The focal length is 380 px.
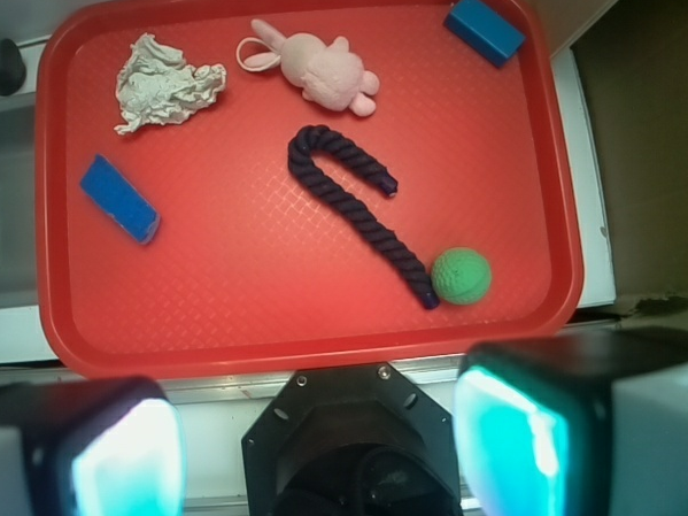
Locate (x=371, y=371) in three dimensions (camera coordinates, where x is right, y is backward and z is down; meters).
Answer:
(0.019, -0.257, 0.077)

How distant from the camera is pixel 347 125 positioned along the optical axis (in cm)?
28.3

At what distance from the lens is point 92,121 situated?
27.1 centimetres

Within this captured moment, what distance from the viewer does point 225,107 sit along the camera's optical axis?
0.28 meters

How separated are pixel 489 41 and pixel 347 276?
20.6cm

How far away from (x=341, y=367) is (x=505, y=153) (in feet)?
0.66

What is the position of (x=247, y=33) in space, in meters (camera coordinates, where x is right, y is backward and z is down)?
(-0.073, -0.282, -0.172)

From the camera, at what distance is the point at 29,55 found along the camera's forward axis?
27.6 centimetres

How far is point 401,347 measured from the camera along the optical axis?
259mm

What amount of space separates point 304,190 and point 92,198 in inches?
6.19

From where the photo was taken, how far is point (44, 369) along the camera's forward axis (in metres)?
0.26

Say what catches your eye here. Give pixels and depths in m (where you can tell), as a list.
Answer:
- sponge [118, 199]: 0.262 m
- tray [316, 349]

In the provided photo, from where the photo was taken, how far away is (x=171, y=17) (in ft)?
0.90

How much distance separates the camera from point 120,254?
0.872ft

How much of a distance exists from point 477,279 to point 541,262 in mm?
66
